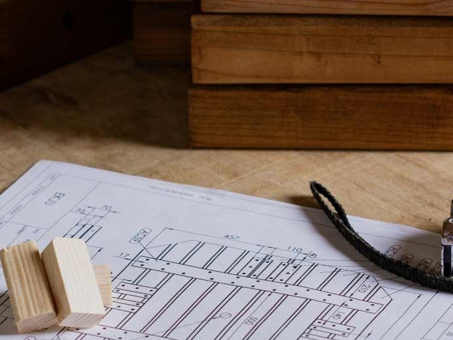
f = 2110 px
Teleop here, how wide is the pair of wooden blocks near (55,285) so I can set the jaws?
~5.0 centimeters

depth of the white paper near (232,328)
~92.8 centimeters

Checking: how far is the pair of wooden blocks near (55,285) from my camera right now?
~92.8 centimeters

